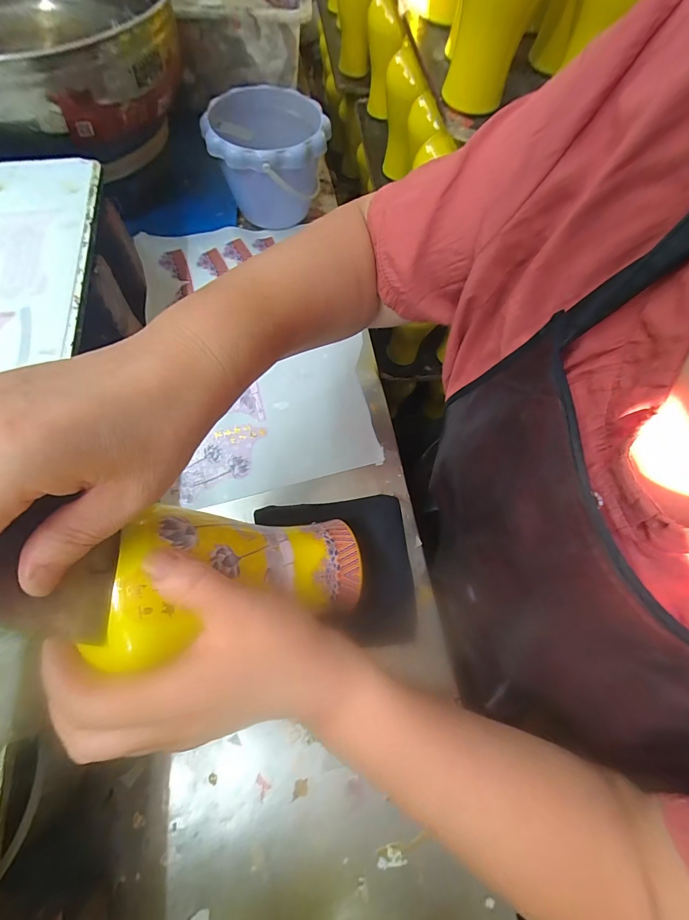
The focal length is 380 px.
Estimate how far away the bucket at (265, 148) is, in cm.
54.0
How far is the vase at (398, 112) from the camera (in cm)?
70.6
